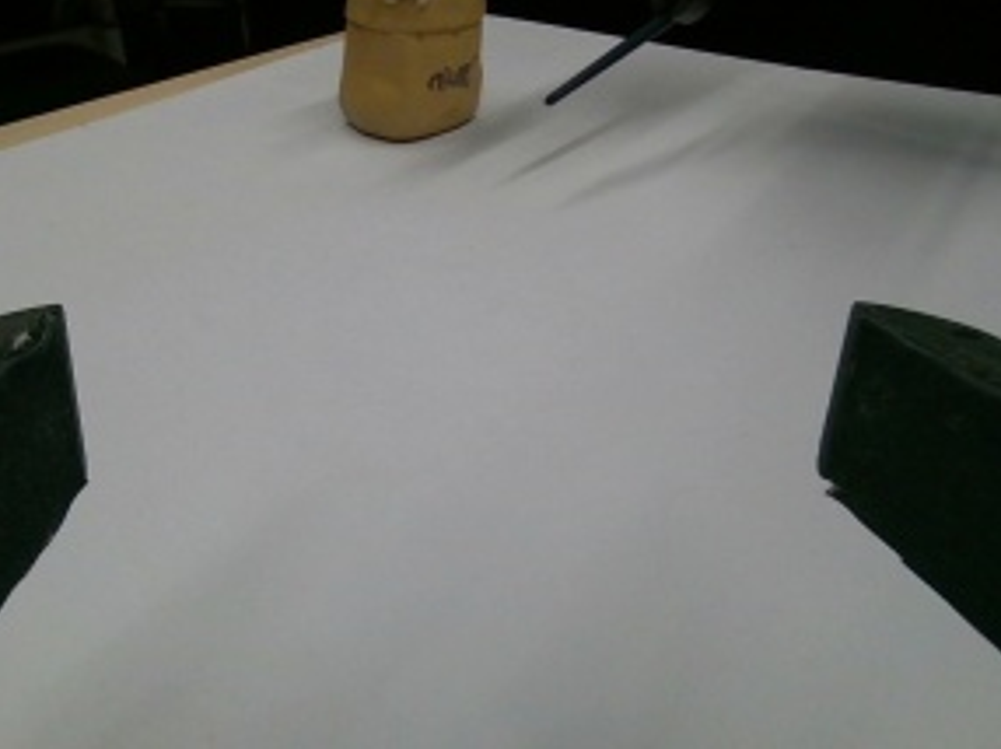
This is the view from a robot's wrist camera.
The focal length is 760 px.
**Question:** gripper aperture needed for the tan cup-shaped holder seen at (x=411, y=43) in centimetres? A rough figure will do. Answer in a sentence.
**Answer:** I'd say 8 cm.

**Question:** Estimate the distance between the camera and the tan cup-shaped holder seen at (x=411, y=43). Answer in centimetres. A rough figure will do. Answer in a sentence.
**Answer:** It's roughly 40 cm from the lens.

